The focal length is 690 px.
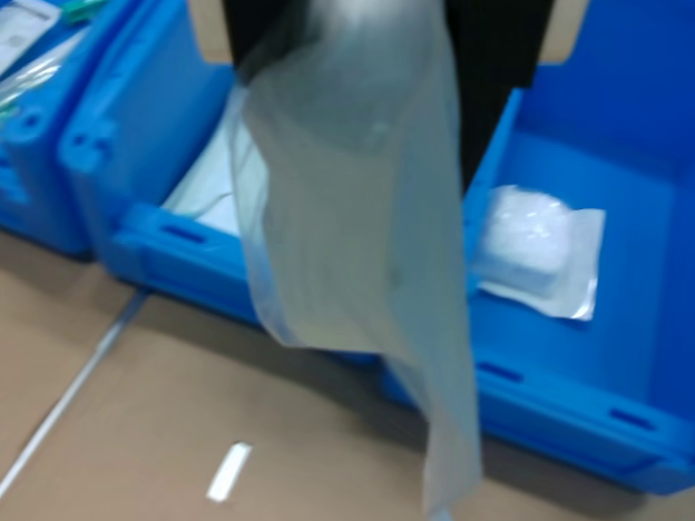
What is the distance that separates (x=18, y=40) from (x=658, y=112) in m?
0.39

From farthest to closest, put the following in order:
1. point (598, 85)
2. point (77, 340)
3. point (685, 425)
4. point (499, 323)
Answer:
point (598, 85)
point (499, 323)
point (77, 340)
point (685, 425)

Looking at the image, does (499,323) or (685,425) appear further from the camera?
(499,323)

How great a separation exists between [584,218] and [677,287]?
6.5 centimetres

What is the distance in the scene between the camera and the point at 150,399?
32.3 centimetres

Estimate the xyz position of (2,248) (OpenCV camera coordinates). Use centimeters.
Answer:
(-17.7, -0.6, 35.8)

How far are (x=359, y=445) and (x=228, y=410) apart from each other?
64 mm

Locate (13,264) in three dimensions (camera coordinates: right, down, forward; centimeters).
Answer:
(-16.9, 0.2, 35.4)

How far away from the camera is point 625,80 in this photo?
0.42 metres

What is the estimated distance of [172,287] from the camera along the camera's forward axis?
0.34 metres

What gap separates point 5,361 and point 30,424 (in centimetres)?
3.5

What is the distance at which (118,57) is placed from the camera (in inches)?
11.44

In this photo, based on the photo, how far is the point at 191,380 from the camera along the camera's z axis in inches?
13.09

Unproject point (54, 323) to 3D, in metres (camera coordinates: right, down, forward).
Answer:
(-0.142, 0.031, 0.338)

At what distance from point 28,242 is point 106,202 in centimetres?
10.1

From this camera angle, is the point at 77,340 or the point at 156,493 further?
the point at 77,340

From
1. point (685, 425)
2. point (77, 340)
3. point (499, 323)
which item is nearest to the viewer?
point (685, 425)

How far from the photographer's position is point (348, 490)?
0.31 metres

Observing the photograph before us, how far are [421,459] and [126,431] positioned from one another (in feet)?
0.45

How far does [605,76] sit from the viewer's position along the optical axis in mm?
421

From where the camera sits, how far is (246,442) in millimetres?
319

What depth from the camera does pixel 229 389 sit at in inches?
13.13
